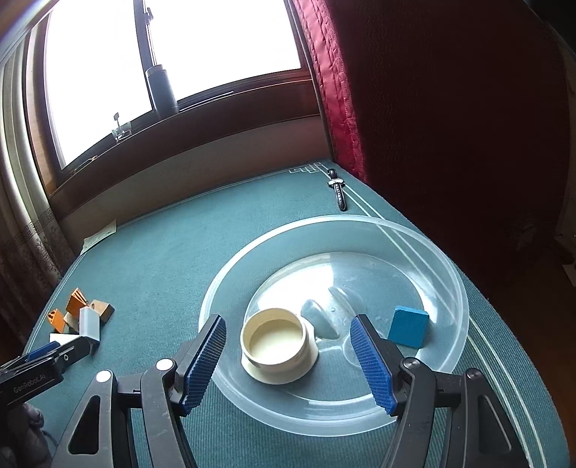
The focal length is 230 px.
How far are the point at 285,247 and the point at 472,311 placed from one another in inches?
8.56

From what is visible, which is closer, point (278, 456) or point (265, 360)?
point (278, 456)

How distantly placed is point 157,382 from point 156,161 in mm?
680

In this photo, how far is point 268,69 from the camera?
25.17 inches

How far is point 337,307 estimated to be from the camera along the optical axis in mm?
204

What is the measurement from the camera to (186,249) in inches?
13.96

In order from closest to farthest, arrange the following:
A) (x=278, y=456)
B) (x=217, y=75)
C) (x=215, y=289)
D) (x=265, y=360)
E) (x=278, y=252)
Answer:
1. (x=278, y=456)
2. (x=265, y=360)
3. (x=215, y=289)
4. (x=278, y=252)
5. (x=217, y=75)

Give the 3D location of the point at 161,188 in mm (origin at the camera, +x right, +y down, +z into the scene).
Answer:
(-378, -145, 616)

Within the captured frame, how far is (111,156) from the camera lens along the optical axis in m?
0.538

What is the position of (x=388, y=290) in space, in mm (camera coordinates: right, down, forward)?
(98, 54, 205)

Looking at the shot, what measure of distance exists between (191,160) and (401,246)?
588 mm

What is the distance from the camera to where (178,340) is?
20.3 centimetres

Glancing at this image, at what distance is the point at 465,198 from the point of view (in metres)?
0.460

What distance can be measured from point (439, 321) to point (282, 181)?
433 millimetres

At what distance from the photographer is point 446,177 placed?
43.3cm

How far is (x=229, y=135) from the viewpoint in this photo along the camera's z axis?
0.588 metres

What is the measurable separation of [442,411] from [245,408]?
138 millimetres

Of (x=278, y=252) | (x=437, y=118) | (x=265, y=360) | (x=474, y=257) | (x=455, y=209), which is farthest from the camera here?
(x=474, y=257)

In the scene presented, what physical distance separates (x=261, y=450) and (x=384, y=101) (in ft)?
1.676

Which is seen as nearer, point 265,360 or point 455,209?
point 265,360

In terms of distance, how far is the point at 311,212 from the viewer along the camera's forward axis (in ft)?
1.208

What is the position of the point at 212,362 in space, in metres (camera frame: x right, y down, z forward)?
(-0.034, 0.056, 0.087)

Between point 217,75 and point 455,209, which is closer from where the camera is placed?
point 455,209
